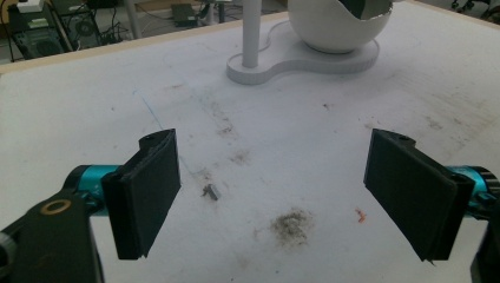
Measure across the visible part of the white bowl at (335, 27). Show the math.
True span ≈ 11.3 cm
Opposite edges: (293, 26), (383, 26)
Apparent span = 383 − 293 = 90 px
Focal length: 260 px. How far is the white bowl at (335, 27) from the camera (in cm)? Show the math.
Distance = focal length × true span / apparent span = 260 × 11.3 / 90 = 32.6 cm
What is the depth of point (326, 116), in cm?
27.5
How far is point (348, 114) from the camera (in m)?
0.28
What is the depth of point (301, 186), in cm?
20.6
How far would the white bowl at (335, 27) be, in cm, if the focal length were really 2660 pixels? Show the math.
Distance = focal length × true span / apparent span = 2660 × 11.3 / 90 = 334.0 cm
